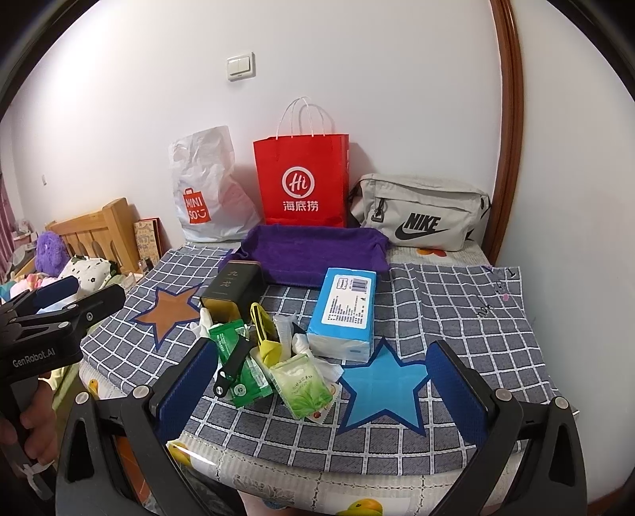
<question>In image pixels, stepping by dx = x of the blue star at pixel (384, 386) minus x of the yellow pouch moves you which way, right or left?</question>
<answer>right</answer>
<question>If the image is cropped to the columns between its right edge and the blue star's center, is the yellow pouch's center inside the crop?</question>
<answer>no</answer>
